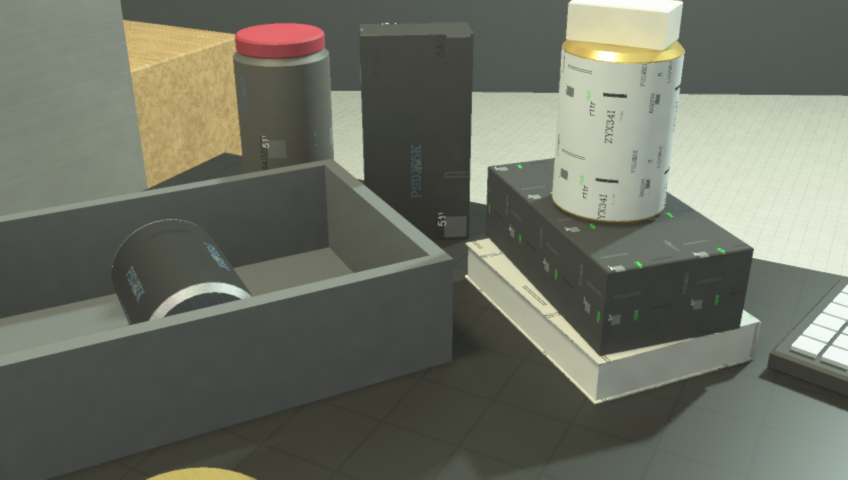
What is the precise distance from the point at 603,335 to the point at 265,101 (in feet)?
1.30

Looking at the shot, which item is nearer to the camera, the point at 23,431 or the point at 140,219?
the point at 23,431

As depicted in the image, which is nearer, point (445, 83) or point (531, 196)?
point (531, 196)

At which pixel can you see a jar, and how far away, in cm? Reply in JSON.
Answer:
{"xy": [283, 96], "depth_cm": 77.5}

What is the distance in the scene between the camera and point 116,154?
0.98 m

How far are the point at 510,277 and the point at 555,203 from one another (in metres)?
0.07

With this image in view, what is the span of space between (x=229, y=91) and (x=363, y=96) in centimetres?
115.7

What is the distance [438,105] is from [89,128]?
1.455ft

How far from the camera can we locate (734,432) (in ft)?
1.68

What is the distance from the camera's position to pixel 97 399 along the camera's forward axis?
1.547 ft

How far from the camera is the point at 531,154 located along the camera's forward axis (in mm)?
2874

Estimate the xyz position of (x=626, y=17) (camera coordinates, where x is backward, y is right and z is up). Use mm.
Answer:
(-522, 120, 131)

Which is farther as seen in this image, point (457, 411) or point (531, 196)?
point (531, 196)

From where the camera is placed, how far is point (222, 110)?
5.791ft

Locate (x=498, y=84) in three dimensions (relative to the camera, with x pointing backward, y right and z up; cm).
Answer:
(-350.9, 29.6, 61.8)

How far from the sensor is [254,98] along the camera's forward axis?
2.560 feet

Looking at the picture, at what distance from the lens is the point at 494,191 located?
652 mm

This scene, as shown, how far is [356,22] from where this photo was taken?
3.42 meters

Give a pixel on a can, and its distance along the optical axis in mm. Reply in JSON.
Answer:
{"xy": [615, 131], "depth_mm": 532}
